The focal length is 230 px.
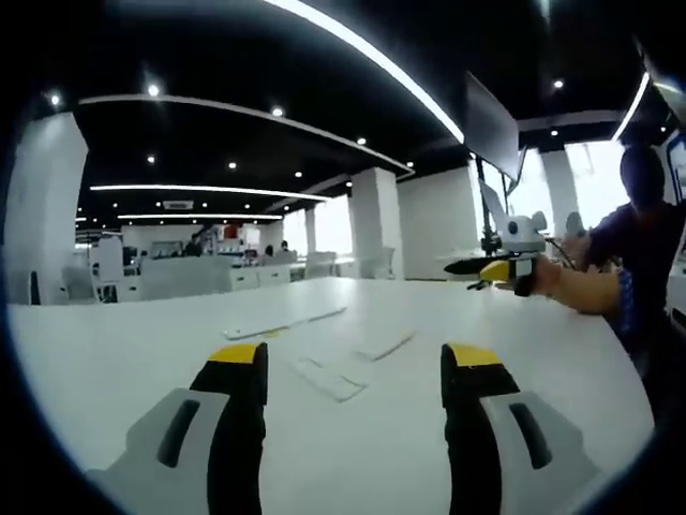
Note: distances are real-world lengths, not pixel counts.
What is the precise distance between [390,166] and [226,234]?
179.34 inches

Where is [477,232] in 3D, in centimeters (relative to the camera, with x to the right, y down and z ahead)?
(275.6, -52.8, 444.6)

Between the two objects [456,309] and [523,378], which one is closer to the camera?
[523,378]

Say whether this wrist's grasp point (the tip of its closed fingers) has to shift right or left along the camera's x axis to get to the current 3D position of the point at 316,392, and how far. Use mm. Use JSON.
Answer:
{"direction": "left", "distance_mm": 39}

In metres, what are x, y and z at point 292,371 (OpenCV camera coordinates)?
(-0.084, 0.162, 0.283)

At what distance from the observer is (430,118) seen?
10.290ft

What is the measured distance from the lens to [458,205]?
185.37 inches

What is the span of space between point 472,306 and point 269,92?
10.009ft

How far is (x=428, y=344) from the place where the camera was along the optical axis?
1.090 feet

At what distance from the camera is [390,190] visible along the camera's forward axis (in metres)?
5.054

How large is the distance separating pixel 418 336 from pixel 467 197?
511.8 centimetres

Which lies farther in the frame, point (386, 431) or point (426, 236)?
point (426, 236)

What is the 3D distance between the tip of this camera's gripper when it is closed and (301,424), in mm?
127

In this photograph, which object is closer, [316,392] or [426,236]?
[316,392]

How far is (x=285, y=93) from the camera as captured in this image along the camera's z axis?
2.282 m

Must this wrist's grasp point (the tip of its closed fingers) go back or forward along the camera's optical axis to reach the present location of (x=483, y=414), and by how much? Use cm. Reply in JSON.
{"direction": "back", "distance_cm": 7.5}

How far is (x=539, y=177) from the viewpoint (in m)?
3.258

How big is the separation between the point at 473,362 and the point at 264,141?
4.104 m

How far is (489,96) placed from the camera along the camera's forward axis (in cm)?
81.7

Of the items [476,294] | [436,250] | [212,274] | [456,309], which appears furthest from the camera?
[436,250]

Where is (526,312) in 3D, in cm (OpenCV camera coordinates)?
(36.9, 11.9, 36.5)

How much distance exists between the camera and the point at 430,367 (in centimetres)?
25.8

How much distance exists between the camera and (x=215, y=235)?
5.301 m

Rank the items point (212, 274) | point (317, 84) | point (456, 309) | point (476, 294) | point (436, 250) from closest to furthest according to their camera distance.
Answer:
point (456, 309)
point (476, 294)
point (212, 274)
point (317, 84)
point (436, 250)

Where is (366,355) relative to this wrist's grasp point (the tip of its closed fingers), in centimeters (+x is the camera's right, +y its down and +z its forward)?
(2.4, 10.1, 20.1)

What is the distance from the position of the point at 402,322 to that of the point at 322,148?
13.417 feet

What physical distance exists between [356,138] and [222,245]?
4.327 metres
